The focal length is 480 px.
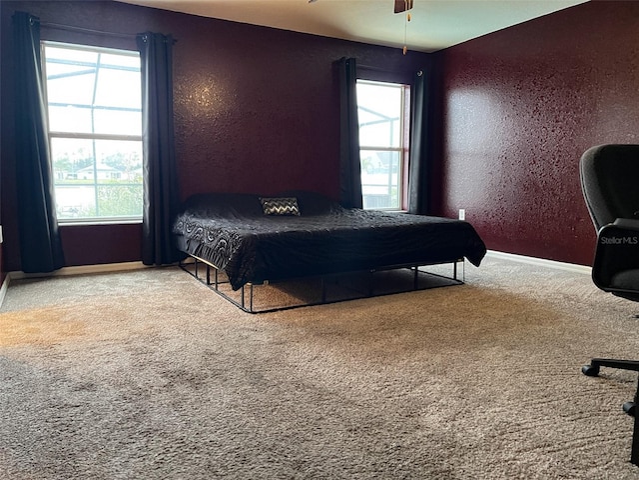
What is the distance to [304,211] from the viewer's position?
16.2 ft

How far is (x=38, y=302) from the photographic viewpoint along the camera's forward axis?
10.7 ft

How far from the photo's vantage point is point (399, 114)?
19.9 feet

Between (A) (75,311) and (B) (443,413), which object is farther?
(A) (75,311)

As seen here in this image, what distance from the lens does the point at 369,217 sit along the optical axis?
4.22 meters

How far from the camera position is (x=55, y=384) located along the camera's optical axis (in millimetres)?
1943

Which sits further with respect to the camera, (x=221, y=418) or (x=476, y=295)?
(x=476, y=295)

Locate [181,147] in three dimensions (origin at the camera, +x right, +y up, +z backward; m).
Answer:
(-1.34, 0.90, -4.62)

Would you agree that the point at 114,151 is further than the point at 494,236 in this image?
No

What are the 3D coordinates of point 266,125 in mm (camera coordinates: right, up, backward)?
(-563, 1205, -5012)

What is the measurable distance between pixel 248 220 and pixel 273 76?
1.78 m

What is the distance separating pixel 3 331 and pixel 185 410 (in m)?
1.55

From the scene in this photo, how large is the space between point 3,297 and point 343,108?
3697mm

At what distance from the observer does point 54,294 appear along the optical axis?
3.49 meters

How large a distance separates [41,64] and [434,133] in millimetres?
4295

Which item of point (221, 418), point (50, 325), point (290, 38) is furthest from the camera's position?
point (290, 38)

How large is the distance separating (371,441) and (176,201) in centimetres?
351

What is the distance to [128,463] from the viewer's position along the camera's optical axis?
1.40m

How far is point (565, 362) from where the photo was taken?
2.22 m

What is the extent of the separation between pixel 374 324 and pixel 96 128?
324 centimetres

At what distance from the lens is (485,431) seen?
161 cm

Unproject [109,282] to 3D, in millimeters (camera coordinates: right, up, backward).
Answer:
(-1725, -348, -3902)

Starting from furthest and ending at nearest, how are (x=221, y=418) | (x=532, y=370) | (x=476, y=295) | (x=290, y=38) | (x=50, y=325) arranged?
(x=290, y=38) → (x=476, y=295) → (x=50, y=325) → (x=532, y=370) → (x=221, y=418)
